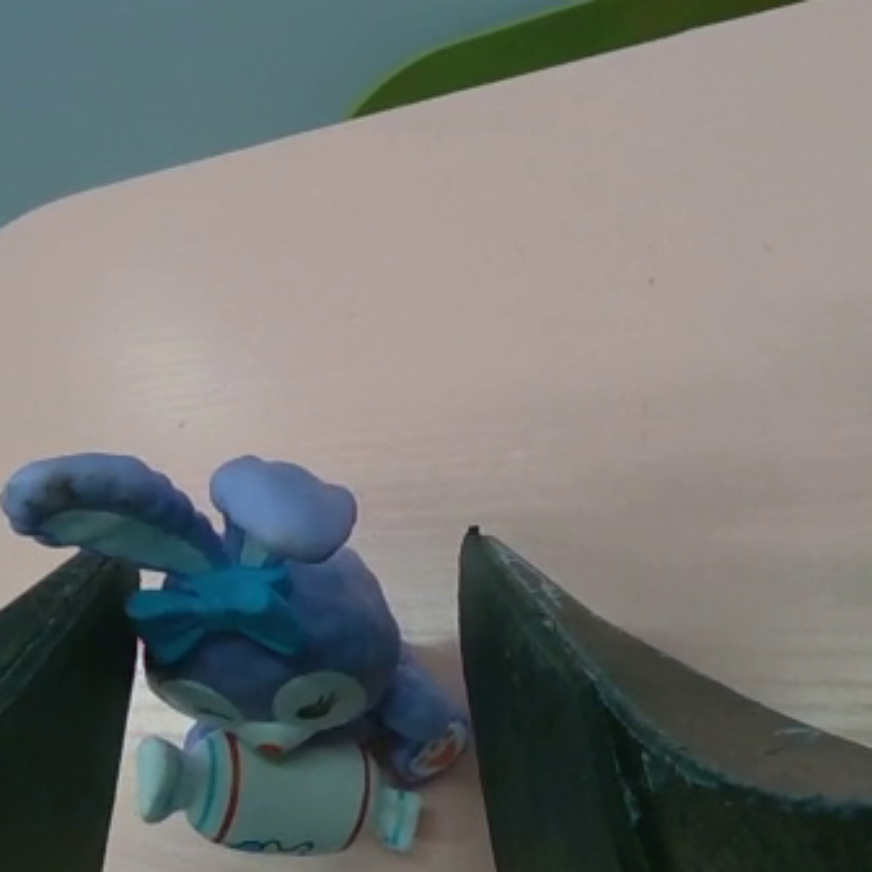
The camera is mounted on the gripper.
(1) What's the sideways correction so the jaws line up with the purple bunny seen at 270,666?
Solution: Left 0.3 cm.
